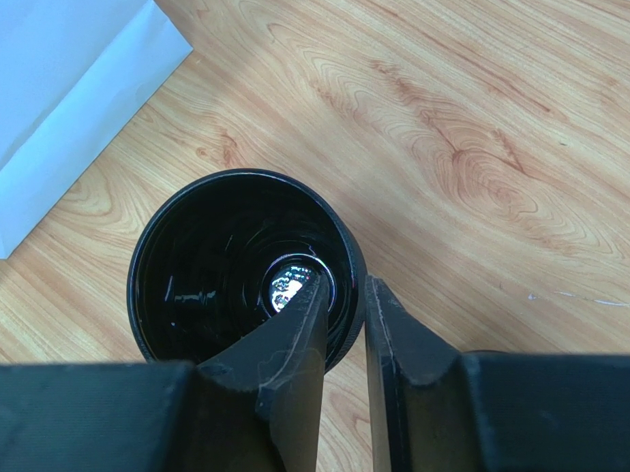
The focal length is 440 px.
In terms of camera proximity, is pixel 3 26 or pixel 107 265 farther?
pixel 107 265

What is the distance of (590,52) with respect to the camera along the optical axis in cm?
27.6

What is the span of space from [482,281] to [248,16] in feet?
0.84

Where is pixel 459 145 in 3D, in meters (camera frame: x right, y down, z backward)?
(0.096, -0.060, -0.285)

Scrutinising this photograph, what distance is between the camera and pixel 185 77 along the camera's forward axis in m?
0.34

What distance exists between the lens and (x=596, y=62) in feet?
0.90

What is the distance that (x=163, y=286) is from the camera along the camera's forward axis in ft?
0.58

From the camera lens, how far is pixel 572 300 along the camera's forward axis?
0.26 metres

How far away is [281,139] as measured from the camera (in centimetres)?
31.1

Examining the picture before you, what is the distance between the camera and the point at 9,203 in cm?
30.7

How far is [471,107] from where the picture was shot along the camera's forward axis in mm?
287

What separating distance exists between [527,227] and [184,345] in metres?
0.21

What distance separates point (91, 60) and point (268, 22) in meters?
0.12

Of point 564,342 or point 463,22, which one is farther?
point 463,22

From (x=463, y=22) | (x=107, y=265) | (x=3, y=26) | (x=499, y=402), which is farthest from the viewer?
(x=107, y=265)

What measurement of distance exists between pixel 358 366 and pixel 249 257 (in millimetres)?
110

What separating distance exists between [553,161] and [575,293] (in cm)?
8.4

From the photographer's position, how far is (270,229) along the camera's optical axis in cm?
21.1

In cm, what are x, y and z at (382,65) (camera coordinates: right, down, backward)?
(4.8, -12.0, -30.4)

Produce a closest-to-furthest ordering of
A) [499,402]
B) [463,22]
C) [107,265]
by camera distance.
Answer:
[499,402], [463,22], [107,265]

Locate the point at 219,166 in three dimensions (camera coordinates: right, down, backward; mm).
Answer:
(-67, -49, -318)

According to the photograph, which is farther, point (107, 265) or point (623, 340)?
point (107, 265)

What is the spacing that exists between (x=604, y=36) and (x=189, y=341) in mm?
313
